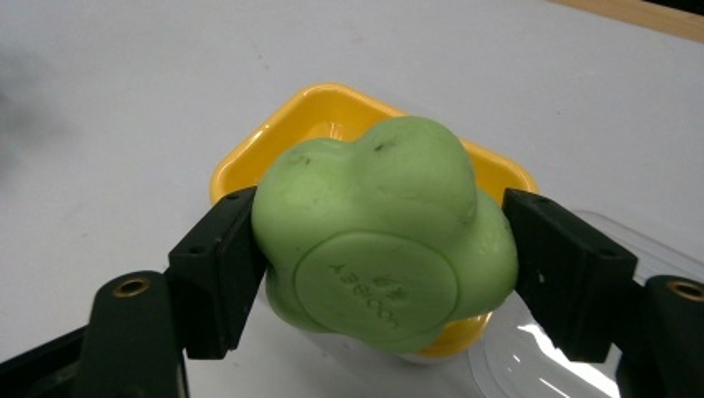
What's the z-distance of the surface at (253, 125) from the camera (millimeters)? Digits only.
228
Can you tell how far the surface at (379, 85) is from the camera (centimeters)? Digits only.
24.1
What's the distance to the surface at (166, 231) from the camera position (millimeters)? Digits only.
189
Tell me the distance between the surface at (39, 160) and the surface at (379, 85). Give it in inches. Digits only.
8.5
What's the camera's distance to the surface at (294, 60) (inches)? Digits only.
10.2
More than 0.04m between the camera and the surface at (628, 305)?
yep
